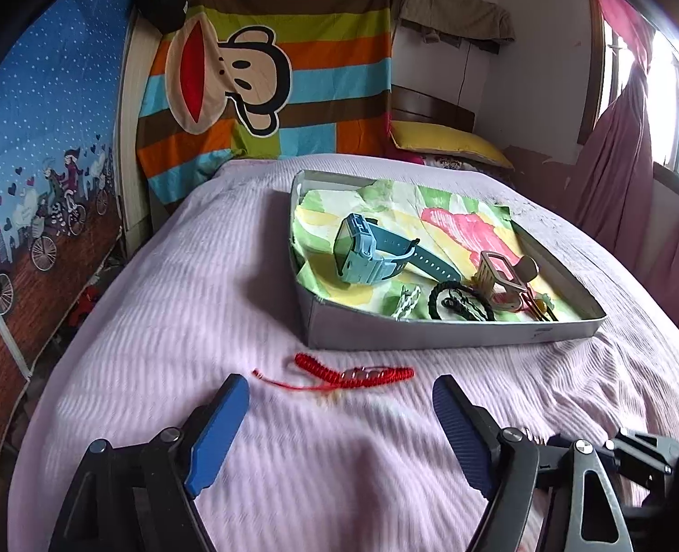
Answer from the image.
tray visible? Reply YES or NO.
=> YES
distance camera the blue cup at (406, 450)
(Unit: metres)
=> can't see any blue cup
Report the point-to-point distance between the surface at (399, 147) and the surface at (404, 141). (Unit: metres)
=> 0.060m
